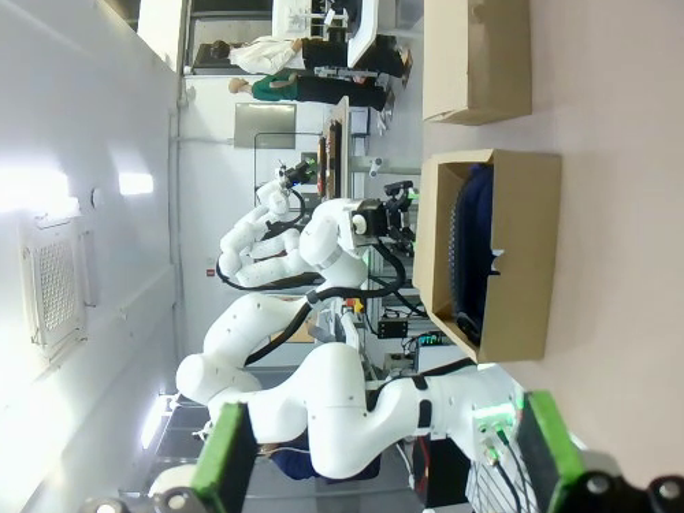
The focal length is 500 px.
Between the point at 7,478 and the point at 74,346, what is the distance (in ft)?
3.845

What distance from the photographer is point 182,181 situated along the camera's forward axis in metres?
5.798

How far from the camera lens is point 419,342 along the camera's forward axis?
2.633 meters

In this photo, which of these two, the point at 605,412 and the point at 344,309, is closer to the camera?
the point at 605,412

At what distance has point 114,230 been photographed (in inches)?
148.68

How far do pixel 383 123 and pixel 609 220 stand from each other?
15.011 feet

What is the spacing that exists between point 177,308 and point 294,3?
12.617 ft

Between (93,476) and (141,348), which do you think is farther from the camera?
(141,348)

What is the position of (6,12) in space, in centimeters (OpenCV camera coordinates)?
(-172.4, -126.2, 188.2)

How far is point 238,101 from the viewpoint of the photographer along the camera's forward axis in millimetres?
5790

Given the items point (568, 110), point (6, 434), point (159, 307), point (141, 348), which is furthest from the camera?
point (159, 307)

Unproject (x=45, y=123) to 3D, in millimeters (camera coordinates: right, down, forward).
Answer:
(-1786, -813, 2521)

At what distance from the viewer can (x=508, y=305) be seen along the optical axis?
535 millimetres

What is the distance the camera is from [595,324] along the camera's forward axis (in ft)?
1.445

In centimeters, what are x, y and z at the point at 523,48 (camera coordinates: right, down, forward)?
(22.4, -26.2, 54.8)

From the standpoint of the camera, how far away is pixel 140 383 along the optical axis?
13.913ft

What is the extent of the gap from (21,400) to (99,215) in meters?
1.682

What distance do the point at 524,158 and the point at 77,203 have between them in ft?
10.382

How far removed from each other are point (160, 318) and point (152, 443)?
1518mm

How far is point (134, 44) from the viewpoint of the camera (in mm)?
4049

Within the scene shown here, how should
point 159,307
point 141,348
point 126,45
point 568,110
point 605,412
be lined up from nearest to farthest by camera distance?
point 605,412, point 568,110, point 126,45, point 141,348, point 159,307

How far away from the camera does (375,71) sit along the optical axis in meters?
4.401

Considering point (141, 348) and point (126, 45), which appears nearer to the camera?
point (126, 45)
